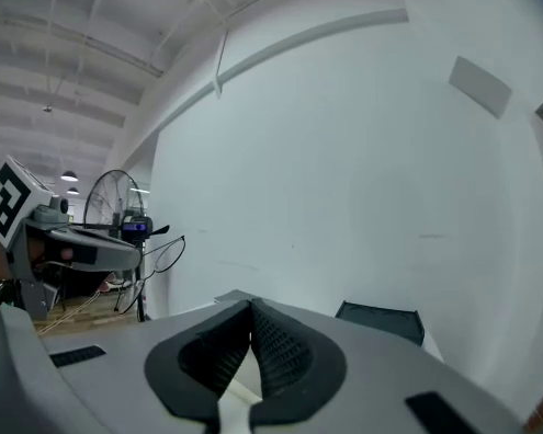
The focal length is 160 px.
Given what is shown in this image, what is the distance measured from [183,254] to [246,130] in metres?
0.915

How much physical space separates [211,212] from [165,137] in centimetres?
125.4

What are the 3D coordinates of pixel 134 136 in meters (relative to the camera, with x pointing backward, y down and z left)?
(-2.100, -1.407, 2.305)

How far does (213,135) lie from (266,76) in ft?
1.674

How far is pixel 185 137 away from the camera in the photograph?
1.209 metres

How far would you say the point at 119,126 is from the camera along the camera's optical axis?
2911 millimetres

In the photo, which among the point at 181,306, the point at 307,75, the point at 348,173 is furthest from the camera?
the point at 181,306

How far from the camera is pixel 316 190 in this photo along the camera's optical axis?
642 mm

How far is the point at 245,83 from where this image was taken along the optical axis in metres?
0.914

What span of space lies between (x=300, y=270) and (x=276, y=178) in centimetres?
40.4

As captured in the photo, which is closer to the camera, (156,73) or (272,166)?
(272,166)

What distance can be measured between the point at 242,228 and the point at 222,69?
47.53 inches

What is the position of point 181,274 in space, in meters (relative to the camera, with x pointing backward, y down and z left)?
(-1.050, 0.420, 0.638)

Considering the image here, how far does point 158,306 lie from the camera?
4.013 feet

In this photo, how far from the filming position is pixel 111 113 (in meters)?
2.574

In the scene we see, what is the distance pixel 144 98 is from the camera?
2261 millimetres

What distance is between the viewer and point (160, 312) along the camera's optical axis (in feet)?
3.935

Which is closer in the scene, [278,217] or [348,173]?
[348,173]

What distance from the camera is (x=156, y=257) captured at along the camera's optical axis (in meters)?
1.286

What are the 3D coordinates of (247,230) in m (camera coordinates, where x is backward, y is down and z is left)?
(-0.789, 0.066, 0.115)

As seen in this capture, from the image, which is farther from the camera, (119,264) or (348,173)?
(348,173)

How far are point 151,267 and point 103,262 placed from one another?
162.5 cm

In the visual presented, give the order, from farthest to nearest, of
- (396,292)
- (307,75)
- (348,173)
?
(307,75), (348,173), (396,292)
